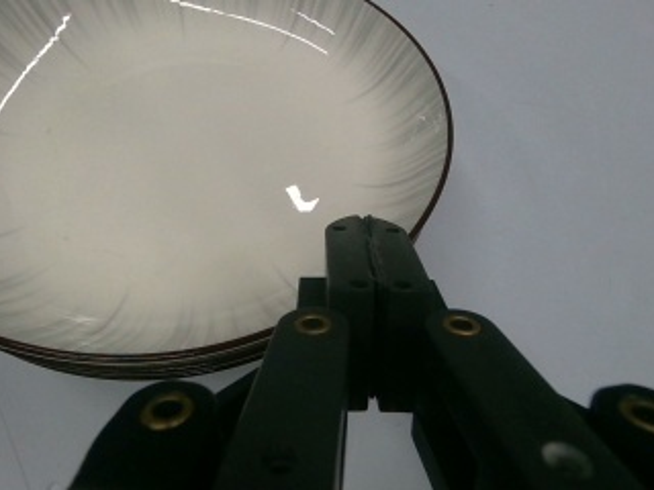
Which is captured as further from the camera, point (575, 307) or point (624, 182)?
point (624, 182)

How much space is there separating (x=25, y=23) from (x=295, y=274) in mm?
149

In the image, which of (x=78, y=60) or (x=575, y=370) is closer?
(x=575, y=370)

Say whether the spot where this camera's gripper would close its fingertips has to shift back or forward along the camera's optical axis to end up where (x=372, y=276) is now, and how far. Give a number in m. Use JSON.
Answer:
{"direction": "back", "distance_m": 0.028}

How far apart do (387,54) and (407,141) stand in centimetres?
4.3

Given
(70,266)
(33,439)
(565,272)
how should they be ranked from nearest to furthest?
(33,439) → (70,266) → (565,272)

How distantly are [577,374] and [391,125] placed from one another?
0.113 meters

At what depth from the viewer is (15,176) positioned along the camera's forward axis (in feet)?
0.537

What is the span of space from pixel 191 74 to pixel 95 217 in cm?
8.5

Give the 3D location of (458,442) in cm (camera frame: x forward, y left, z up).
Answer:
(6.2, -1.8, -2.7)

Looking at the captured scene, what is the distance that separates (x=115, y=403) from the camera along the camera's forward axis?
0.133 m

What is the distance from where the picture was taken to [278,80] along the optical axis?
0.664 feet

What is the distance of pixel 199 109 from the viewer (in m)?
0.198

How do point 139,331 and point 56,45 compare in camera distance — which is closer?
point 139,331

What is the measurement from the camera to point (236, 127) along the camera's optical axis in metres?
0.193

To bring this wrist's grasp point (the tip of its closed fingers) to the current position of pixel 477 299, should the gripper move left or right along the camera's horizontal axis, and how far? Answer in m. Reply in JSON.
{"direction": "right", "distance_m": 0.047}

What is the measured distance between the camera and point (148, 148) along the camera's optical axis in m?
0.185

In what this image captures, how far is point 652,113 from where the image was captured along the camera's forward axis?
0.757ft

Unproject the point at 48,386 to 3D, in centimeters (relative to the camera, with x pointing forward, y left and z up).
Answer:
(13.4, 8.5, -4.3)

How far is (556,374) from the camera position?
150 mm

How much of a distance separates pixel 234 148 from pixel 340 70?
0.190ft

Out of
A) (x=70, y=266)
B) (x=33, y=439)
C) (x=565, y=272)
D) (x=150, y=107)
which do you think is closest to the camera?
(x=33, y=439)

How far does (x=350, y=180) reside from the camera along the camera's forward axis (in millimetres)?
176

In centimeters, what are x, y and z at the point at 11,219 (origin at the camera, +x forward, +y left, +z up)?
(15.4, 11.0, 0.9)

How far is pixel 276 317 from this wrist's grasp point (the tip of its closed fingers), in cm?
4.5

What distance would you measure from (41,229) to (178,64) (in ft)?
0.329

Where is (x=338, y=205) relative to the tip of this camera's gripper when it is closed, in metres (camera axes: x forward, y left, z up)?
(0.059, 0.004, 0.022)
